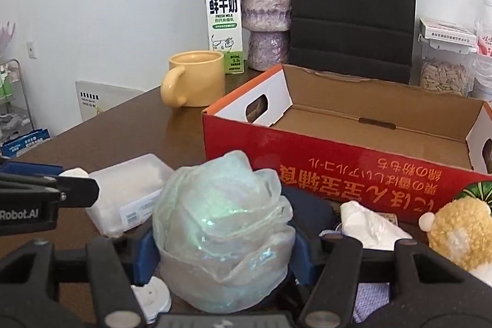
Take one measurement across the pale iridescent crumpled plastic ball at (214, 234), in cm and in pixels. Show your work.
Physical span ≈ 4.5 cm
Opposite edges: (155, 243), (288, 223)
Span in pixels = sqrt((288 - 155)^2 + (243 - 223)^2) = 134 px
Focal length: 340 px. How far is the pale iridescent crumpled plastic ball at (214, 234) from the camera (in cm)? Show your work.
Distance = focal length * physical span / span in pixels = 340 * 4.5 / 134 = 11.4 cm
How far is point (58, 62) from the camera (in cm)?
137.9
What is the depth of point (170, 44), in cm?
100.6
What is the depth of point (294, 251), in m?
0.109
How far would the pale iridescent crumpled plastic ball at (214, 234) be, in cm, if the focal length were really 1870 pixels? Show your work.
Distance = focal length * physical span / span in pixels = 1870 * 4.5 / 134 = 62.8 cm
